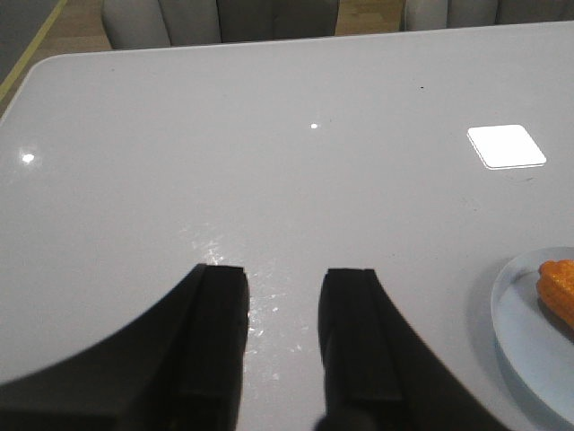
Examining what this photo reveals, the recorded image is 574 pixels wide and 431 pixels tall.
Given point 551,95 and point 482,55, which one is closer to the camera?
point 551,95

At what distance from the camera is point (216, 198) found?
0.524 meters

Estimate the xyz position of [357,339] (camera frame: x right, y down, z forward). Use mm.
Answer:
(14, 28, 87)

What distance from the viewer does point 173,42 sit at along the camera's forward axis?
103.3 cm

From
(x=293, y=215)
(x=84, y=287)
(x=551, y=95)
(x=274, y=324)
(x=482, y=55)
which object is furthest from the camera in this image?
(x=482, y=55)

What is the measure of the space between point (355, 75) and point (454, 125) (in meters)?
0.183

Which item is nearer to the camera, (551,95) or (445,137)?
(445,137)

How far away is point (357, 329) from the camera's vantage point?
0.090 m

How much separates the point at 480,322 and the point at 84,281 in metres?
0.384

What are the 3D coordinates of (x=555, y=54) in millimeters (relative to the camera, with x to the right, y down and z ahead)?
(449, -236, 742)

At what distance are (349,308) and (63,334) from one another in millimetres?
392

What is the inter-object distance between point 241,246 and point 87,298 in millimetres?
158

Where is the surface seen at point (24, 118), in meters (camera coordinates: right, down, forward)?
(-0.387, -0.114, 0.652)

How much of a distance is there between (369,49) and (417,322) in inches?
20.45

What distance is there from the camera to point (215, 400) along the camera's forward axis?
7.3 cm

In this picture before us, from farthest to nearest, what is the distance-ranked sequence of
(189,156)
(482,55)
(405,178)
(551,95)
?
(482,55)
(551,95)
(189,156)
(405,178)

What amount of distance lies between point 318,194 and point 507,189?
22.1 cm

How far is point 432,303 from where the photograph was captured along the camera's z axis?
0.419m

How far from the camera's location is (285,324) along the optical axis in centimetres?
40.6

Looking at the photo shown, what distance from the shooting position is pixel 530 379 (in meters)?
0.365

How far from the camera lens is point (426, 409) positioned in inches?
2.64

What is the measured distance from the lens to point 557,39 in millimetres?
777

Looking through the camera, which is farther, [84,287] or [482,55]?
[482,55]
